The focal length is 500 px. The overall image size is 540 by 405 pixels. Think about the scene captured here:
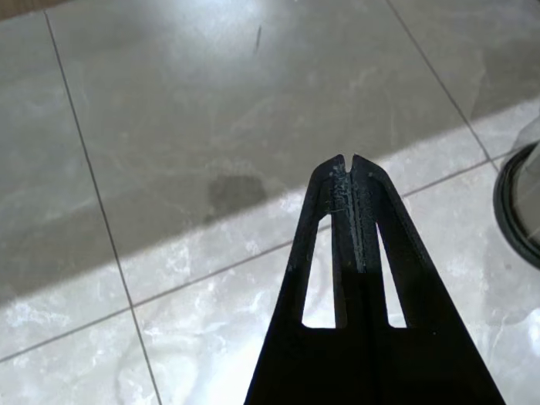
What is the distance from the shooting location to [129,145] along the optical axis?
0.852 metres

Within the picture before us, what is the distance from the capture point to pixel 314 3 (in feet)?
3.167

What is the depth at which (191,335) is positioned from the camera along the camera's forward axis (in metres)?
0.725

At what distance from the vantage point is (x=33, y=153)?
2.803 feet

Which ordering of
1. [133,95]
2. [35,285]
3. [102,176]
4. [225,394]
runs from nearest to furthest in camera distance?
[225,394] → [35,285] → [102,176] → [133,95]

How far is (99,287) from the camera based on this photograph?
75.8 cm

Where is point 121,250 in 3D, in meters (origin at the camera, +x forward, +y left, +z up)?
(0.778, 0.223, -0.072)

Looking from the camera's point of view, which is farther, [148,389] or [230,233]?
[230,233]

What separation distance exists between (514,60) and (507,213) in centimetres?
31.8

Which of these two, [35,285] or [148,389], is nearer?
[148,389]

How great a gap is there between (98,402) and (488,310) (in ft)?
1.838

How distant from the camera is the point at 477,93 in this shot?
34.05 inches

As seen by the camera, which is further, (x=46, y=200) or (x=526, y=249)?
(x=46, y=200)

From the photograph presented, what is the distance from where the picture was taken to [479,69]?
884 mm

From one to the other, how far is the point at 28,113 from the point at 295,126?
1.494 feet

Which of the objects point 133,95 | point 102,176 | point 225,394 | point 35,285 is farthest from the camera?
point 133,95

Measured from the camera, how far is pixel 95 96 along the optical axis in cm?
89.4

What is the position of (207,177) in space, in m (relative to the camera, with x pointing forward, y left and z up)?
(0.823, 0.100, 0.042)

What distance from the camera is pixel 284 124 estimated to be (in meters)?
0.857

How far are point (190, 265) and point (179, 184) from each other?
0.448ft

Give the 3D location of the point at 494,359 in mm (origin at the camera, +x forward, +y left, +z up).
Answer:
(688, -315, -221)

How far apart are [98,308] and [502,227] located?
617 millimetres

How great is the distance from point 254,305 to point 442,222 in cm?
31.6
